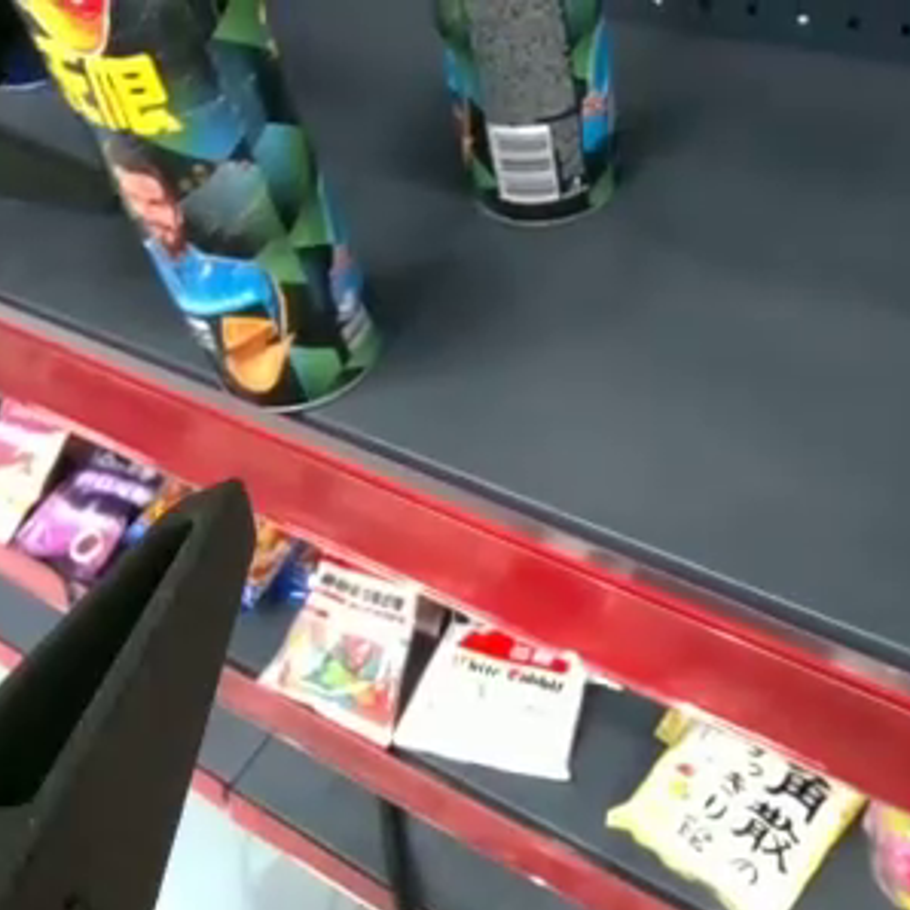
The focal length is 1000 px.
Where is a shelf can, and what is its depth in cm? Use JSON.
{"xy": [163, 65], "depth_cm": 25.8}
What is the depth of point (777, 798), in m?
0.659
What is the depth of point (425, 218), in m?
0.436
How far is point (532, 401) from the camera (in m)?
0.357
